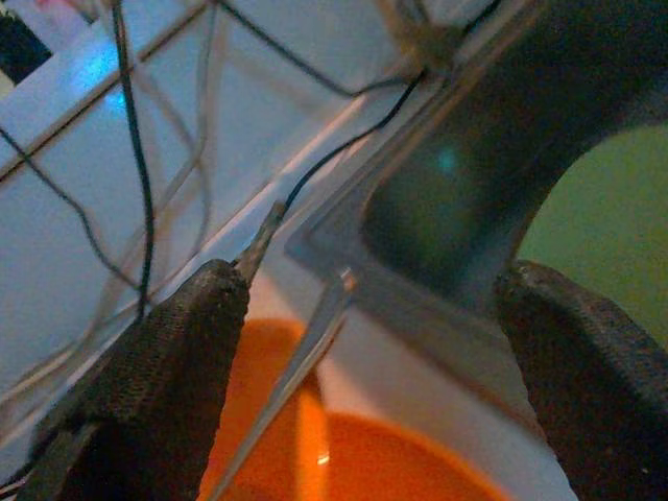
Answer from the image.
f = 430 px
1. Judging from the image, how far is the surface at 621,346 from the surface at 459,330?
Around 14.4 cm.
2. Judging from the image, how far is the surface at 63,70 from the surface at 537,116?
Around 44.0 cm.
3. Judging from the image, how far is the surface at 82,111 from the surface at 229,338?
Around 34.7 cm.
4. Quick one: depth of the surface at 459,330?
Around 20.8 cm.
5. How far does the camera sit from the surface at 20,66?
Around 37.2 cm.
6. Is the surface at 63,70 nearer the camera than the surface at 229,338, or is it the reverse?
The surface at 229,338.
